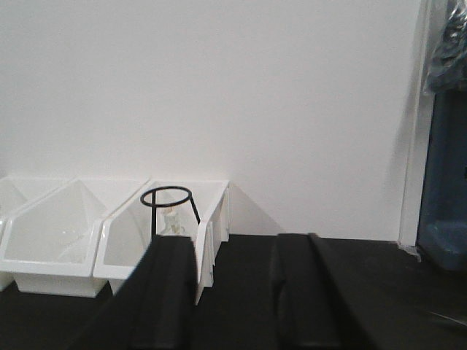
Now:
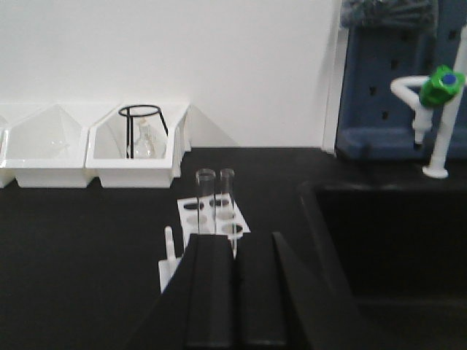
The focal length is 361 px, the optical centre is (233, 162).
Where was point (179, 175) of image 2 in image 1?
[210, 284]
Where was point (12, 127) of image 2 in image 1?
[17, 215]
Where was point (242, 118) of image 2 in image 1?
[293, 201]
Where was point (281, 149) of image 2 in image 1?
[343, 241]
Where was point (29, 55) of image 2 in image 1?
[52, 128]
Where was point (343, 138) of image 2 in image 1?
[429, 235]
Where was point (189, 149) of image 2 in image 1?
[226, 239]
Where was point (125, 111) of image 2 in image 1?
[149, 197]
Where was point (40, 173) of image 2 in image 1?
[42, 278]
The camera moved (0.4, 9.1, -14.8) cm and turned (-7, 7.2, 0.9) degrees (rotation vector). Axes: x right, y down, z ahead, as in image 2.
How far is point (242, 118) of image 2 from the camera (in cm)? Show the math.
Same point in image 1: (293, 201)
Lens distortion: small
With the camera's turn undone = (293, 201) rotated by (7, -7.2, -0.9) degrees = (247, 156)
Disparity in y = 156 - 118 = 38 px
Pixels from centre = 156 - 162 = -6 px
Depth = (focal length × move down - pixels from centre × move ahead) / disparity = (361 × 9.1 - (-6) × (-14.8)) / 38 = (3285.1 - 88.8) / 38 = 3196.3 / 38 = 84.1 cm
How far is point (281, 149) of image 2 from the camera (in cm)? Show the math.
Same point in image 1: (343, 241)
Lens distortion: small
With the camera's turn undone = (343, 241) rotated by (7, -7.2, -0.9) degrees = (294, 193)
Disparity in y = 193 - 149 = 44 px
Pixels from centre = 193 - 162 = 31 px
Depth = (focal length × move down - pixels from centre × move ahead) / disparity = (361 × 9.1 - 31 × (-14.8)) / 44 = (3285.1 - (-458.8)) / 44 = 3743.9 / 44 = 85.1 cm
